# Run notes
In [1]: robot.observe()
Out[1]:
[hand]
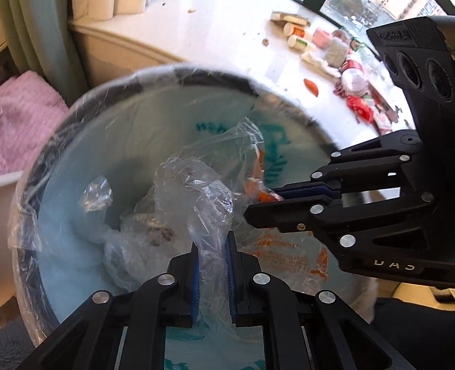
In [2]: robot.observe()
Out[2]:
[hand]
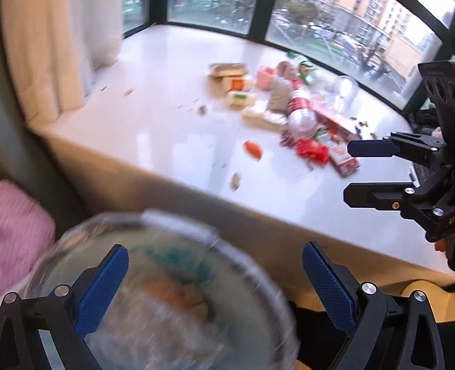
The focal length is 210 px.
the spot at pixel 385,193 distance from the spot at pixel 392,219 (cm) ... 39
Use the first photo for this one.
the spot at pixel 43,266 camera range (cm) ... 8
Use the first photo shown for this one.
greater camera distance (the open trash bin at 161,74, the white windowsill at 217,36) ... white windowsill
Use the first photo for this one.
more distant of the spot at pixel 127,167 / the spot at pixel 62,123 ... spot at pixel 127,167
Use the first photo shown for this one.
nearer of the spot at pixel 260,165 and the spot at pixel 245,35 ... spot at pixel 260,165
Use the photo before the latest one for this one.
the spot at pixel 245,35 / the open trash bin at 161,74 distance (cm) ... 35
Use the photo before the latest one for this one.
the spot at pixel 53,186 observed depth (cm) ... 10
